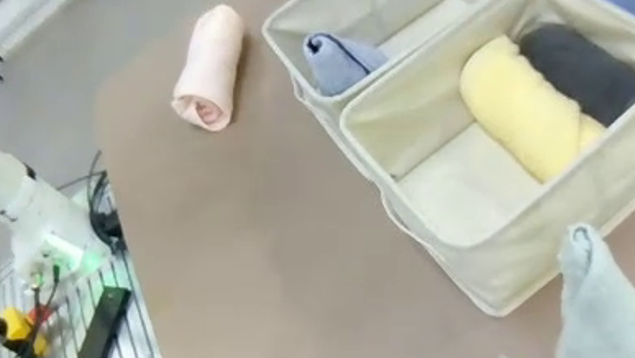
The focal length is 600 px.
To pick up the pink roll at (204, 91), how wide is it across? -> 77 mm
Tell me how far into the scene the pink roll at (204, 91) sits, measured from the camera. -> 847 mm
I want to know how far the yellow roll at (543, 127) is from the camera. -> 545 mm
